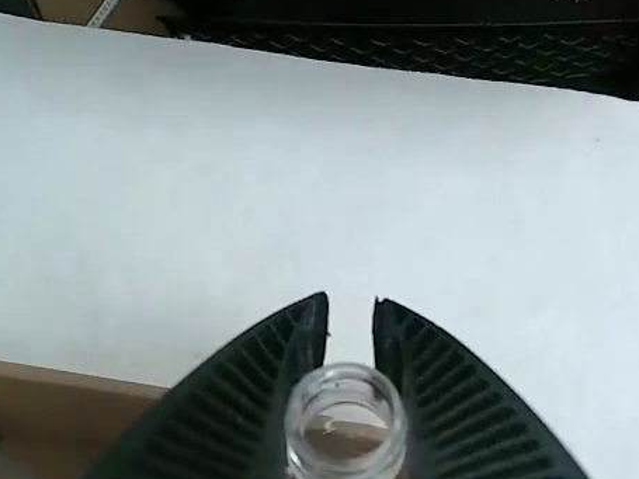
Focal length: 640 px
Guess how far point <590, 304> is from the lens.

259 mm

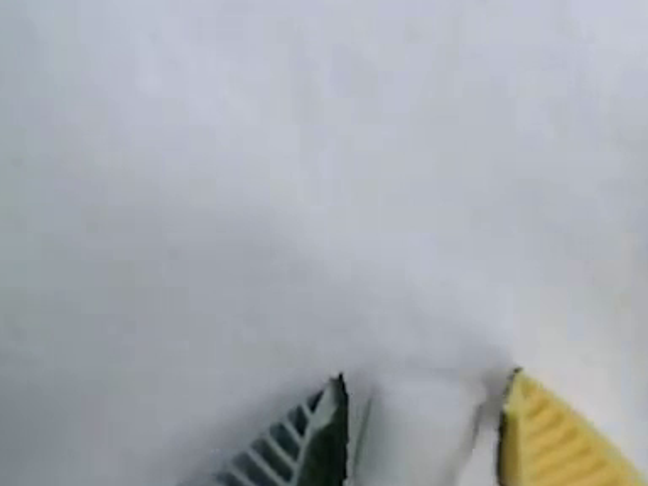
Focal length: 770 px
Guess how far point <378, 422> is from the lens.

126 mm

